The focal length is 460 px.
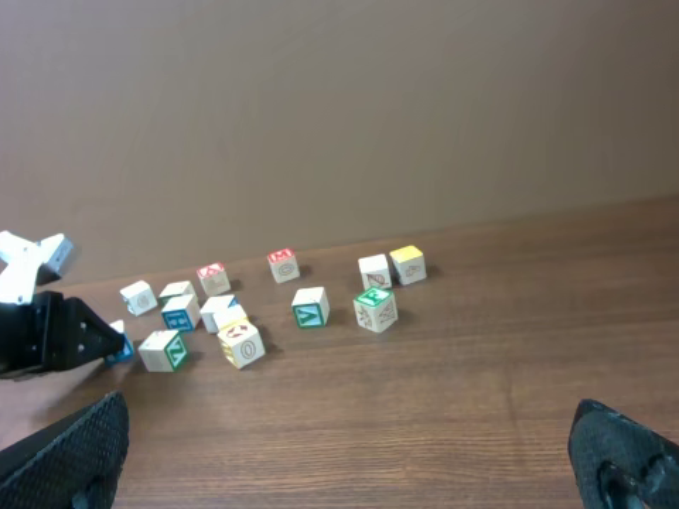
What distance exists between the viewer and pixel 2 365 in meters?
0.378

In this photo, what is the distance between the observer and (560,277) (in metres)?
0.454

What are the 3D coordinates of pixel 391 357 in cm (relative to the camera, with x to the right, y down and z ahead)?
(4.6, 9.0, 40.2)

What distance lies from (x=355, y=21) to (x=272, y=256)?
29.1cm

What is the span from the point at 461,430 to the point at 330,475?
0.310 feet

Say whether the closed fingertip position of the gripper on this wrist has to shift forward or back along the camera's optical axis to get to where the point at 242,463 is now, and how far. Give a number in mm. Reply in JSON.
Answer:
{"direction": "forward", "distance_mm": 235}

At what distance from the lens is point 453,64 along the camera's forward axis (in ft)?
1.719

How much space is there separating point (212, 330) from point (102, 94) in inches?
13.25

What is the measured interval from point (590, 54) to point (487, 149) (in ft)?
0.488

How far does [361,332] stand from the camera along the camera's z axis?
44.2 cm

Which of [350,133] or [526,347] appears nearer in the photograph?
[526,347]

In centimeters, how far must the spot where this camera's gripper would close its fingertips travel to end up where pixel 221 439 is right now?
29.8

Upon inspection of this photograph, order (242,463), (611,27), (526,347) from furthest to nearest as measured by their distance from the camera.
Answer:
(611,27) → (526,347) → (242,463)

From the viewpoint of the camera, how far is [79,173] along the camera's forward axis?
0.634 m

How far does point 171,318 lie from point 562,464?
0.401 metres

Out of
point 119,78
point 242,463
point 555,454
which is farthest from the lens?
point 119,78

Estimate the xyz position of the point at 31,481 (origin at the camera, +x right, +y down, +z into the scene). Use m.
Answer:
(-0.045, 0.033, 0.068)

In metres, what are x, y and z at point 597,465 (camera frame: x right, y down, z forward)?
(0.048, 0.039, 0.084)

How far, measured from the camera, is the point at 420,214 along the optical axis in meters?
0.615

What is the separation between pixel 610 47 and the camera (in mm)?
498

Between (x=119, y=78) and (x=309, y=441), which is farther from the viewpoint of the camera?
(x=119, y=78)

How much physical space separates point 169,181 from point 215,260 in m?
0.130

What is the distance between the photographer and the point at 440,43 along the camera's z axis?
51.5 centimetres

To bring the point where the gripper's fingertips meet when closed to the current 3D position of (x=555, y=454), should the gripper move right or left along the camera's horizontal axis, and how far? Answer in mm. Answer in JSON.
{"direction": "right", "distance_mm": 133}

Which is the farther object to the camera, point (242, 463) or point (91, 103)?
point (91, 103)

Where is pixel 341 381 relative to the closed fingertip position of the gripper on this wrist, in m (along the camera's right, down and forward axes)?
(0.000, 0.072, 0.292)

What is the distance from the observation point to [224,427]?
36.7 cm
